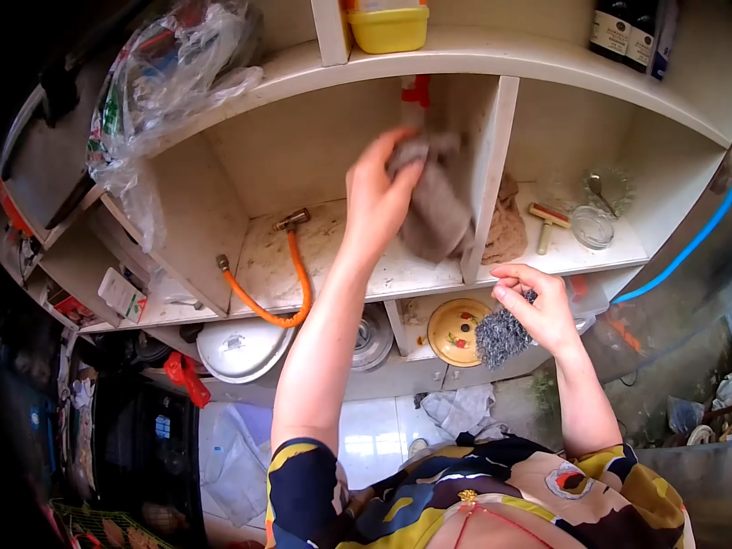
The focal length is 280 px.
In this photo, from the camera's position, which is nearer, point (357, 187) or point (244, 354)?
point (357, 187)

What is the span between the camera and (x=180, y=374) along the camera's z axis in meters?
0.687

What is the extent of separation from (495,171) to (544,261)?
28.0 cm

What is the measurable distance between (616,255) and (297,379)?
2.068ft

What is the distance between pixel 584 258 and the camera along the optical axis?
0.434 meters

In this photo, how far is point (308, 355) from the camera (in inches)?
11.01

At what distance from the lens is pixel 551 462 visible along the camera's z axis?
21.2 centimetres

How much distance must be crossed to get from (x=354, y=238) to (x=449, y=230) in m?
0.127

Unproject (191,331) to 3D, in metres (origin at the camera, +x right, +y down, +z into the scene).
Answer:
(-0.494, 0.148, 0.668)

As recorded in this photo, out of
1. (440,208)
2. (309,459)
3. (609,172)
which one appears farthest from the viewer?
(609,172)

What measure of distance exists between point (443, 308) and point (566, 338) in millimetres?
563

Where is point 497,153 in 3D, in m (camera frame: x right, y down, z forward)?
(0.126, -0.123, 0.238)

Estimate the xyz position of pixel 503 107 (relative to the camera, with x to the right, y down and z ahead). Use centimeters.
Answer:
(11.5, -15.2, 19.8)

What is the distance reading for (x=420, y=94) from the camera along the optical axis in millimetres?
350

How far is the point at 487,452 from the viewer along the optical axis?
1.027 feet

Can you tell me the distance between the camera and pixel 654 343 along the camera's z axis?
980 mm

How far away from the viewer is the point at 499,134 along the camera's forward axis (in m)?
0.220

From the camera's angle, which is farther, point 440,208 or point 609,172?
point 609,172

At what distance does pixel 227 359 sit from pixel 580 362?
2.278ft

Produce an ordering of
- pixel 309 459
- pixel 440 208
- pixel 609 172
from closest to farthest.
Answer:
pixel 309 459, pixel 440 208, pixel 609 172

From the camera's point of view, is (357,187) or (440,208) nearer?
(357,187)

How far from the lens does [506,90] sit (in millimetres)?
182

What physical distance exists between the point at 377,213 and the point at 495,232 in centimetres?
28.3
